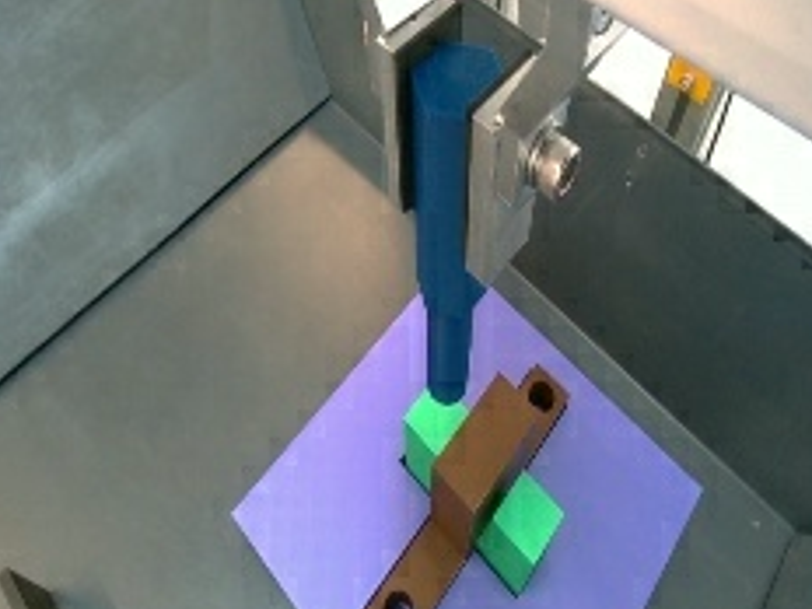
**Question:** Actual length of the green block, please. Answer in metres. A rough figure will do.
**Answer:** 0.06

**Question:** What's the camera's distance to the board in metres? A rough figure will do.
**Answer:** 0.37

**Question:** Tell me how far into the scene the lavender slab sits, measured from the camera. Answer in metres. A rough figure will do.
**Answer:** 0.37

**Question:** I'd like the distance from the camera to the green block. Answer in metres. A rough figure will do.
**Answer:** 0.31

